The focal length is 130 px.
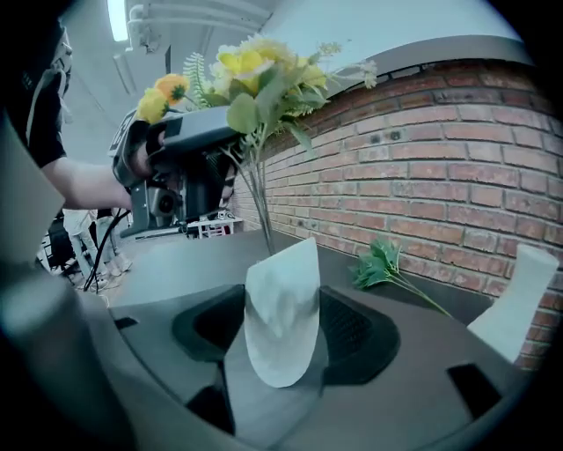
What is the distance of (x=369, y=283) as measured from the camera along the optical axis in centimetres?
29.3

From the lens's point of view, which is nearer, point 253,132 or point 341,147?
point 253,132

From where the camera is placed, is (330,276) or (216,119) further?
(330,276)

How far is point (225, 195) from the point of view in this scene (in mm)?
152

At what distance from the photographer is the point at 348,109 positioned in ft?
1.338

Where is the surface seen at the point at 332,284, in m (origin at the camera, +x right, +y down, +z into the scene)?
(0.140, 0.172, 0.343)

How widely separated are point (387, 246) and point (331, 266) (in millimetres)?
196

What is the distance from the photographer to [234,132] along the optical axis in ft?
0.306

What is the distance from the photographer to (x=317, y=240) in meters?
0.654

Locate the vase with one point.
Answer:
[281,290]

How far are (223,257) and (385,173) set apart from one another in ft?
2.298

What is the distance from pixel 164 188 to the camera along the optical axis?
11.3 centimetres

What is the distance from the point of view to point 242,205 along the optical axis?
150.4 centimetres

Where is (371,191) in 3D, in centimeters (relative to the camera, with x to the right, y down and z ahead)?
(31.6, -11.1, 41.3)

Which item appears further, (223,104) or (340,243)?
(340,243)

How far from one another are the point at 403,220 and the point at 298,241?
1.602ft

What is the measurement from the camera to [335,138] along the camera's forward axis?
1.609 feet
